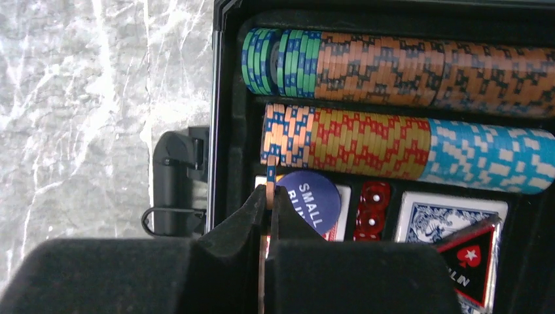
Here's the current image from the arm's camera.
camera to the spot at (324, 79) distance pls
[A] 4 inches
[B] 1 inch
[C] 2 inches
[D] 6 inches
D
Which is at a greater distance from the camera, the spot at (323, 155) or the spot at (237, 226)?
[A] the spot at (323, 155)
[B] the spot at (237, 226)
A
Which is farther away in this picture, the spot at (28, 101) or the spot at (535, 199)?
[A] the spot at (535, 199)
[B] the spot at (28, 101)
B
the spot at (371, 86) or the spot at (40, 138) nearer to camera
[A] the spot at (40, 138)
[B] the spot at (371, 86)
B
Using depth, how far is the spot at (324, 79) from the spot at (237, 226)? Round it.
4 inches
